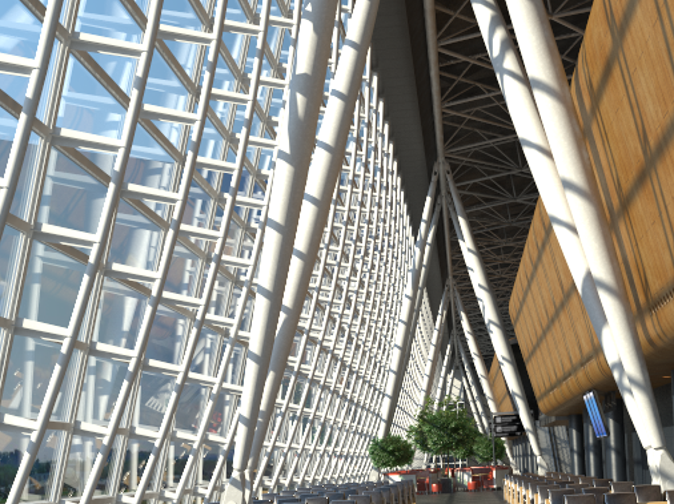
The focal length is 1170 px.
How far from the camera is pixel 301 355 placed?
1160 inches

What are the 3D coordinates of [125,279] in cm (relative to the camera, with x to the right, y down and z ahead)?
(-309, 42, 1738)

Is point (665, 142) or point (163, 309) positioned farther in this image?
point (163, 309)

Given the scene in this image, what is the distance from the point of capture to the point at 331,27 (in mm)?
20083

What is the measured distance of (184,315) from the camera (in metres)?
21.3

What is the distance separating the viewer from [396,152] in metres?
48.9

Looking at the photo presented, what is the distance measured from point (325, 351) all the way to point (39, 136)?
26815 millimetres

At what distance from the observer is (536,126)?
23.2m

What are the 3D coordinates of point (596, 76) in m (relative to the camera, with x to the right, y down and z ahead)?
(3.89, -2.59, 18.27)

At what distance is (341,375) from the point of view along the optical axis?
46.4 metres

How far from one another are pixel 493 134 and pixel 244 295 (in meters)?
36.9

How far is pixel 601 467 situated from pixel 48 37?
3291 cm

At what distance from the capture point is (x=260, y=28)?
64.2 feet

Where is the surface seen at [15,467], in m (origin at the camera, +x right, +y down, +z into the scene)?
(-4.00, 2.66, 14.40)

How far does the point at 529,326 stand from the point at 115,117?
27.7 metres

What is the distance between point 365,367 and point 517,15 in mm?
27074

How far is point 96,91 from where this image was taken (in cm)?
1536

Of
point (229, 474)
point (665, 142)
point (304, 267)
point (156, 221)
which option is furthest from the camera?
point (229, 474)

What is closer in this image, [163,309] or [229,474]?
[163,309]

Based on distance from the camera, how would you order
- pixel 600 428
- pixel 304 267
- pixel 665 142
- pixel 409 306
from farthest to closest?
pixel 409 306 > pixel 600 428 > pixel 304 267 > pixel 665 142

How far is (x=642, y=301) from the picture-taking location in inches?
770

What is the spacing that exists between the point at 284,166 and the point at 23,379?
7172mm
